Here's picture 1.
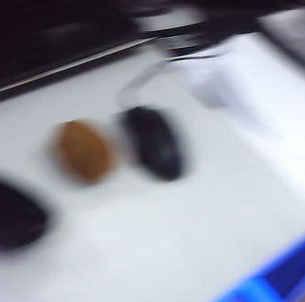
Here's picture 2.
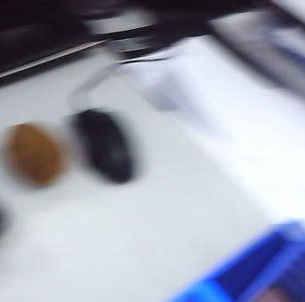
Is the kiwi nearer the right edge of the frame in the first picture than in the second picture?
yes

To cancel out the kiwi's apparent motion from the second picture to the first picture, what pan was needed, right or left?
right

